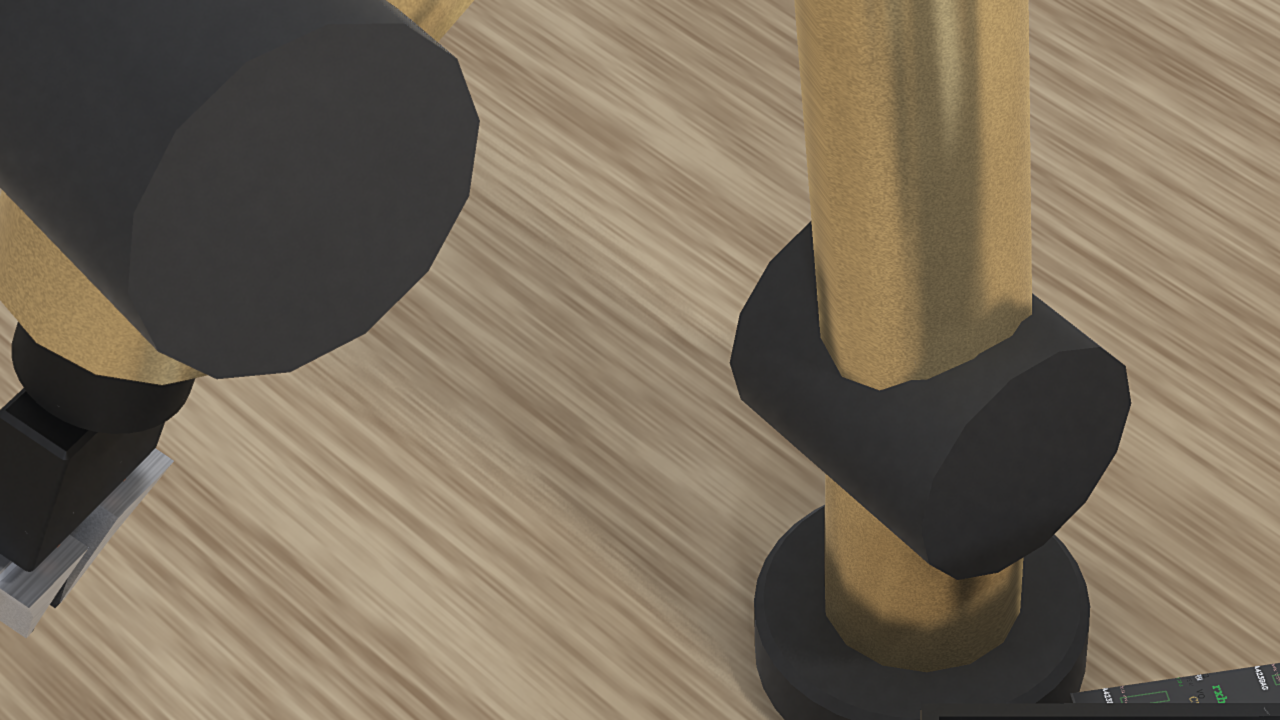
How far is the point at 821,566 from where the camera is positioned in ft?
4.458

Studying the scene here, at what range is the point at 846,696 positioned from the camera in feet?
4.292

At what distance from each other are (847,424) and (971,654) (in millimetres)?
142

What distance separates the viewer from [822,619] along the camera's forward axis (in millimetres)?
1338

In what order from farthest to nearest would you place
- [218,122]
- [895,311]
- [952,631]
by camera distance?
[952,631] > [895,311] > [218,122]

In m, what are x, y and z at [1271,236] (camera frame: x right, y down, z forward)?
(0.296, -0.058, 1.547)

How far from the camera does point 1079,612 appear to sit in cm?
133.5

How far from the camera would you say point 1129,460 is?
4.740 feet

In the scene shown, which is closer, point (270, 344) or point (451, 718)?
point (270, 344)

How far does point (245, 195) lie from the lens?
810mm

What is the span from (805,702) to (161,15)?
1.931 ft

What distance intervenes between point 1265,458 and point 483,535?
344 millimetres

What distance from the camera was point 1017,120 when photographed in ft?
3.727

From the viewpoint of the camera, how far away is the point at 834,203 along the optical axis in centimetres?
115.7

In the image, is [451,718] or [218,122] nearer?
[218,122]

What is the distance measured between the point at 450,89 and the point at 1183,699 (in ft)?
1.752

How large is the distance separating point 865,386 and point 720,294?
32.2cm

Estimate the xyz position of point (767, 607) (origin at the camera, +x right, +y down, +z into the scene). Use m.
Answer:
(0.052, 0.101, 1.344)

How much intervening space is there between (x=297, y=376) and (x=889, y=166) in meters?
0.453

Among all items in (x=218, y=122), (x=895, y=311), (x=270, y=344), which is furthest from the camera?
(x=895, y=311)

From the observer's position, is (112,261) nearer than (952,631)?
Yes

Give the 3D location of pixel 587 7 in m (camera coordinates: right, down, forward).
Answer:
(-0.027, -0.181, 1.693)

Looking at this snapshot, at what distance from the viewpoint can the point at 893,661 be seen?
1316mm
